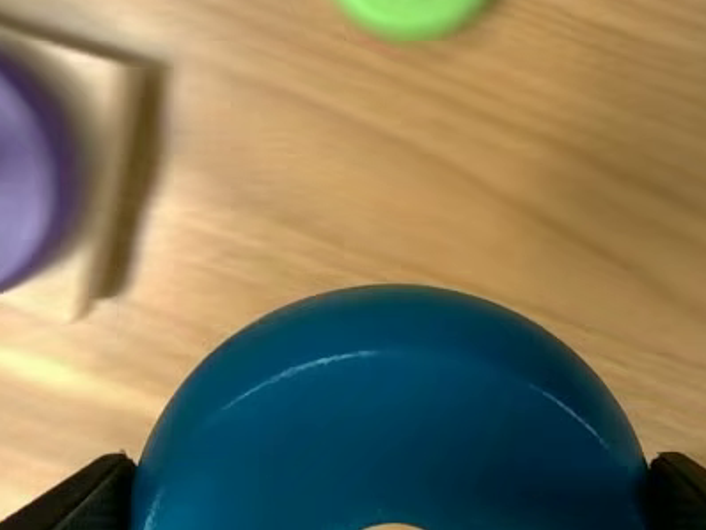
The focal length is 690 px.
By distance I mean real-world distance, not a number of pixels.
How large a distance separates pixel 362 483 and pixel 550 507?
22 mm

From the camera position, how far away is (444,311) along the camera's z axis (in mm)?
82

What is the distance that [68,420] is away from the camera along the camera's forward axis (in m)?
0.260

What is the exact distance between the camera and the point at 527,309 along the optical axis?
23.3cm

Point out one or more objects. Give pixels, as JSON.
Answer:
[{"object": "dark blue ring", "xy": [391, 435]}]

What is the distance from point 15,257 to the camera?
0.199 meters

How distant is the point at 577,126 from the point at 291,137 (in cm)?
9.1

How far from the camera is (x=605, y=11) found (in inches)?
7.99

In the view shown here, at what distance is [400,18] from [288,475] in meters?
0.145

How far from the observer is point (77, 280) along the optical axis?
22.0 centimetres

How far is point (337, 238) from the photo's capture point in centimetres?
23.1

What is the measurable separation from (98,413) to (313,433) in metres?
0.203

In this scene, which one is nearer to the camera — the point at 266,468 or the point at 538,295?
the point at 266,468

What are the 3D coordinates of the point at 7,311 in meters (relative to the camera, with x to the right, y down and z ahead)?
(-0.122, 0.016, 0.249)

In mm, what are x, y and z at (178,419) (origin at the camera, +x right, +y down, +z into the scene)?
(-20, 18, 83)

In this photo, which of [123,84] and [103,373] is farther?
[103,373]

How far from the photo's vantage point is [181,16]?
0.705ft
